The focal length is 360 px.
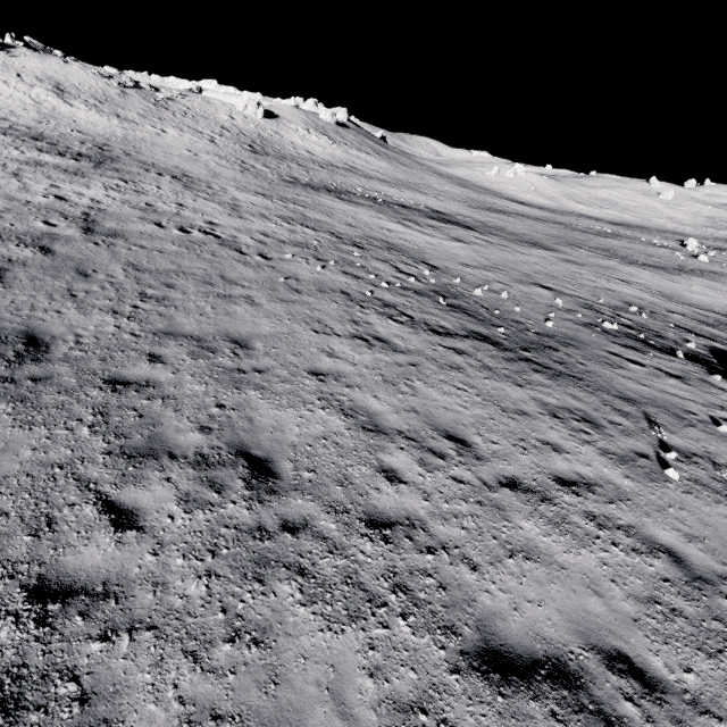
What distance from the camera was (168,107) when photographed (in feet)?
145

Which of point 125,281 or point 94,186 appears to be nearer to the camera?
point 125,281

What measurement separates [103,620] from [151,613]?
0.47 meters

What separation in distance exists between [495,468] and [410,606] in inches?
133

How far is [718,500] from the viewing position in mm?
7699

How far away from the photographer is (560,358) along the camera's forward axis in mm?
12344

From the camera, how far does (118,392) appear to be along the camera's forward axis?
7.06 meters

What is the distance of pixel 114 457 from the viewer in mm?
5793

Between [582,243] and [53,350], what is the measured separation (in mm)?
42340

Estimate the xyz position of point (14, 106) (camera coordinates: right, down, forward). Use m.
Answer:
(-29.40, -21.65, 30.59)

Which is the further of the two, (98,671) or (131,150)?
(131,150)

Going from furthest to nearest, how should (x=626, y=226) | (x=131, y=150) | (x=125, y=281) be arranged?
(x=626, y=226)
(x=131, y=150)
(x=125, y=281)

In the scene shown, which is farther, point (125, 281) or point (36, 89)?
point (36, 89)

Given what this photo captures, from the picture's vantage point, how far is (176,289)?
11227 millimetres

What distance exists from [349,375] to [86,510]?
561 cm

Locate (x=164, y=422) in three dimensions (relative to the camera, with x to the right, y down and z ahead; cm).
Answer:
(-364, 107, 663)

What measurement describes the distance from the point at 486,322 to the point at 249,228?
1221 cm

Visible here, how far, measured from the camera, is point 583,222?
57719 millimetres

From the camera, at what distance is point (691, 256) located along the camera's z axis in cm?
4459

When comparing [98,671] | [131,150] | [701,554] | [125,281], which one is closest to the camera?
[98,671]

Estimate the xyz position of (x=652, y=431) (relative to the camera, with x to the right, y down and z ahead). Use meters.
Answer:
(7.49, 1.75, 9.42)

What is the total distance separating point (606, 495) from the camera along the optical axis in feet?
23.6

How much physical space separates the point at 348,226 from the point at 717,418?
19340mm
